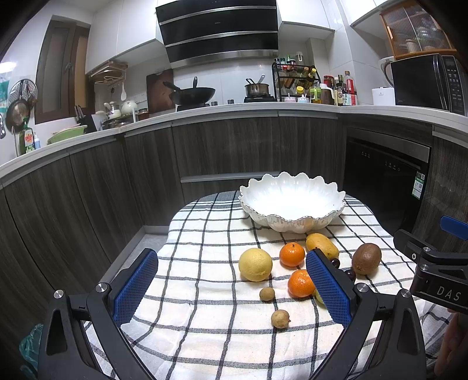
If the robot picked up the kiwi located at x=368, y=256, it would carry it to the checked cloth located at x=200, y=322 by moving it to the left in the frame.
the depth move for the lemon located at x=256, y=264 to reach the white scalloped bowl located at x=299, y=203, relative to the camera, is farther
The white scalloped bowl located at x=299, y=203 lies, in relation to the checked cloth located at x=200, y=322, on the right side of it in the image.
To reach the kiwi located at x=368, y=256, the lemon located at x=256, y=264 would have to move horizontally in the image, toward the right.
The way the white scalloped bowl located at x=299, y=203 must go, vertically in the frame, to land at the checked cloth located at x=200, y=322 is down.
